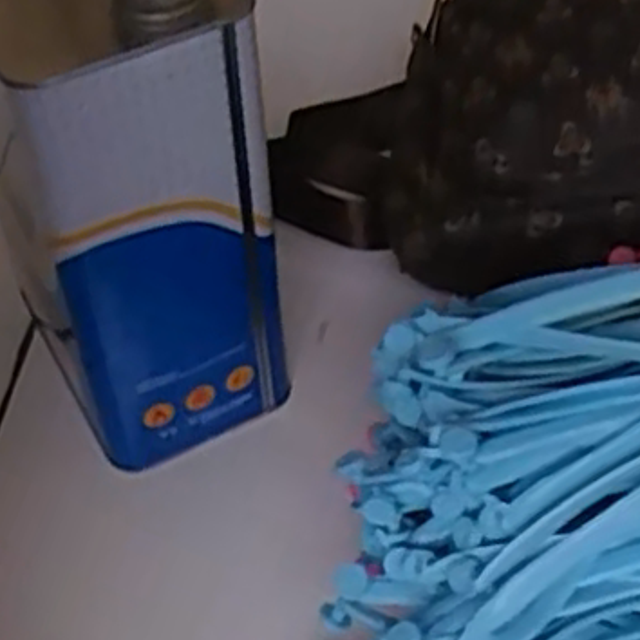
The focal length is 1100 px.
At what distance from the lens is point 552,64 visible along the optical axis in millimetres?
539

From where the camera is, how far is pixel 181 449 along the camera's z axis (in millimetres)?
569

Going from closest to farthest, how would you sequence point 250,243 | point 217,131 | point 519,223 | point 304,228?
point 217,131 → point 250,243 → point 519,223 → point 304,228

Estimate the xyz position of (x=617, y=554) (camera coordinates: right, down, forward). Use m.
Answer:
(0.104, 0.082, 0.401)

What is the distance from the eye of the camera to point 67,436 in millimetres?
592

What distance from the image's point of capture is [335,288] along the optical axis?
2.130 ft

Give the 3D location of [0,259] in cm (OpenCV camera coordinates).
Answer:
(-20.9, -4.0, 71.2)

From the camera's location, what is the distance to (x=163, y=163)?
1.448 ft

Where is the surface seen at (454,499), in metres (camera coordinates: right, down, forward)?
(0.049, 0.066, 0.414)

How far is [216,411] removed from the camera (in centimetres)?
55.8

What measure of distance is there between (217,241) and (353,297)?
0.550ft

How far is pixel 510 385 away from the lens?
1.381 feet

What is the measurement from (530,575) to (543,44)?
281 millimetres

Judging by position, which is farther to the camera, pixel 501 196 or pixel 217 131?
pixel 501 196

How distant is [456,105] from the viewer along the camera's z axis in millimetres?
581

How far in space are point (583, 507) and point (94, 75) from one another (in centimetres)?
23.4

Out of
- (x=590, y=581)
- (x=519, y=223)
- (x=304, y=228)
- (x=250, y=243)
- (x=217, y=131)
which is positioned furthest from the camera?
(x=304, y=228)

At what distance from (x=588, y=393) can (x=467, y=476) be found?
2.09 inches

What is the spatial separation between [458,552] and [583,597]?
0.046 meters

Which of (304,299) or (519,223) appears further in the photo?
(304,299)

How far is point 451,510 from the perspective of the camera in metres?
0.417

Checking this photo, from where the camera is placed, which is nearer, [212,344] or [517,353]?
[517,353]

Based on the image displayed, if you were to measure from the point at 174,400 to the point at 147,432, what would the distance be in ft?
0.075
